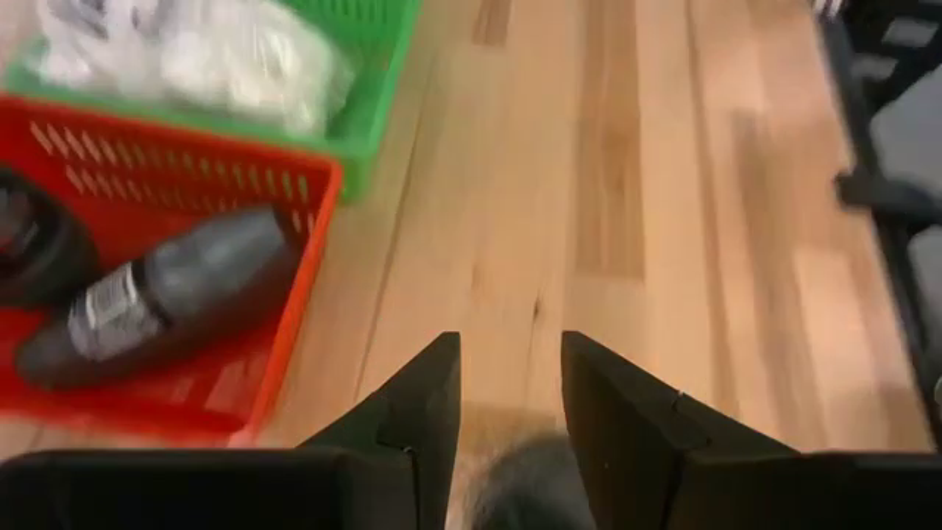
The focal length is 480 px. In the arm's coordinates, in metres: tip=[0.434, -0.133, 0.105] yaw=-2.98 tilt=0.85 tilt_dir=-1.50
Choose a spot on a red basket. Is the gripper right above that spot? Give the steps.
Red basket: at (142, 177)
Going straight down, the gripper lands at: (473, 436)
Error right in the picture ~ -0.152 m
Error up in the picture ~ 0.103 m
Picture right, in the arm's axes = (cos(yaw), sin(yaw)) = (cos(-2.98), sin(-2.98)) = (-0.987, -0.161)
Picture up, in the arm's axes = (-sin(yaw), cos(yaw)) = (0.161, -0.987)
Move = error right * picture right + error up * picture up = -0.152 * (-0.987, -0.161) + 0.103 * (0.161, -0.987) = (0.167, -0.077) m
New position = tip + move = (0.434, -0.133) + (0.167, -0.077) = (0.601, -0.210) m
Distance to move = sqrt(0.167**2 + (-0.077)**2) = 0.184 m
Lined up (within 0.02 m)? 0.184 >= 0.02, so no
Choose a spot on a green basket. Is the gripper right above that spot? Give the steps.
Green basket: at (368, 24)
Going straight down, the gripper lands at: (473, 436)
Error right in the picture ~ -0.061 m
Error up in the picture ~ 0.206 m
Picture right, in the arm's axes = (cos(yaw), sin(yaw)) = (cos(-2.98), sin(-2.98)) = (-0.987, -0.161)
Picture up, in the arm's axes = (-sin(yaw), cos(yaw)) = (0.161, -0.987)
Move = error right * picture right + error up * picture up = -0.061 * (-0.987, -0.161) + 0.206 * (0.161, -0.987) = (0.093, -0.194) m
New position = tip + move = (0.434, -0.133) + (0.093, -0.194) = (0.527, -0.327) m
Distance to move = sqrt(0.093**2 + (-0.194)**2) = 0.215 m
Lined up (within 0.02 m)? 0.215 >= 0.02, so no
